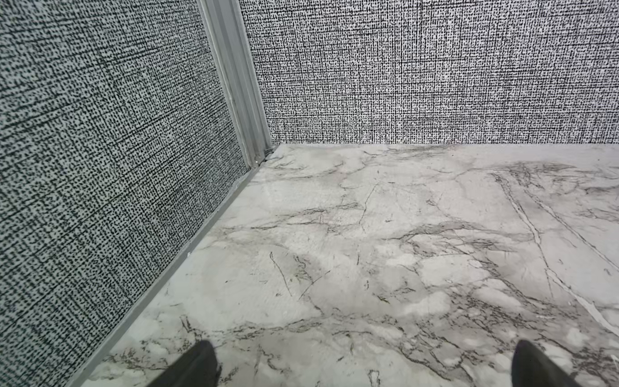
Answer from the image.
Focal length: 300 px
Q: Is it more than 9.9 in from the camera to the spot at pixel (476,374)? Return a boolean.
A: false
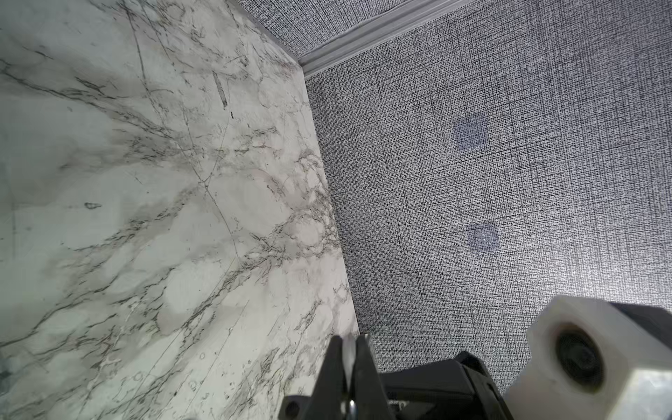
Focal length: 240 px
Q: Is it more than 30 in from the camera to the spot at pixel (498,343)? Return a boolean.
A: false
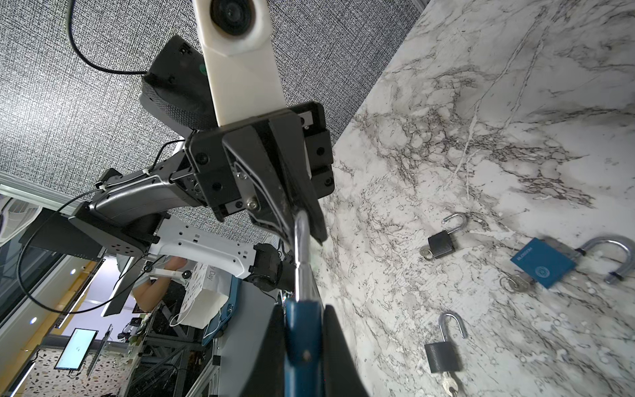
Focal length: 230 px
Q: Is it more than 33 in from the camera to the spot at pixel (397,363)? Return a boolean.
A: false
